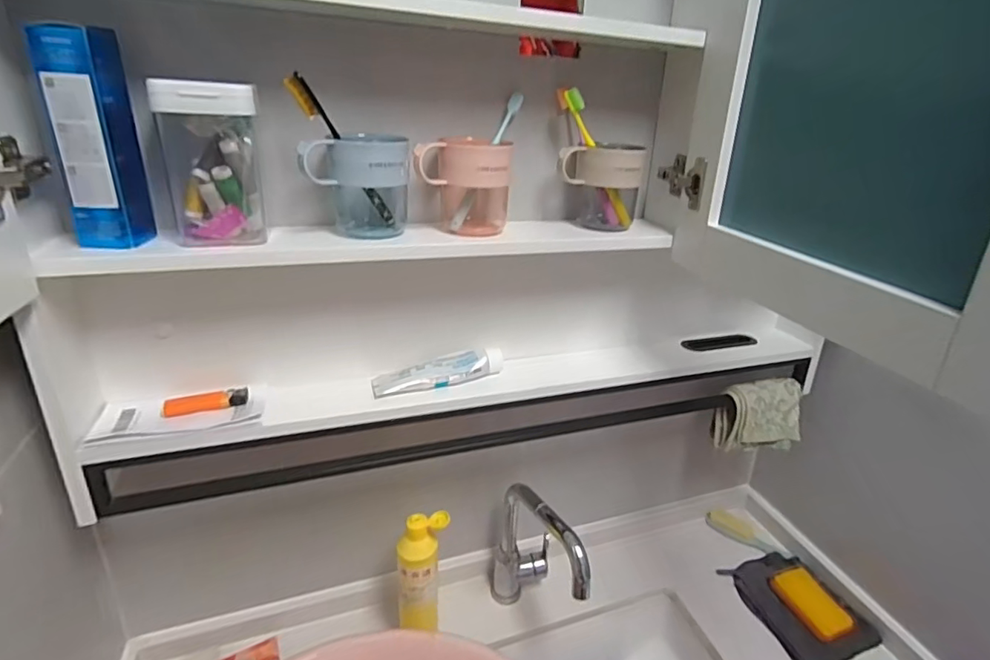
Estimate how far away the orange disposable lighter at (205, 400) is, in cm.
59.1
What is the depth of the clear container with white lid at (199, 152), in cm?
51.2
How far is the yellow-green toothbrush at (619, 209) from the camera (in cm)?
66.4
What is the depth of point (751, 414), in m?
0.82
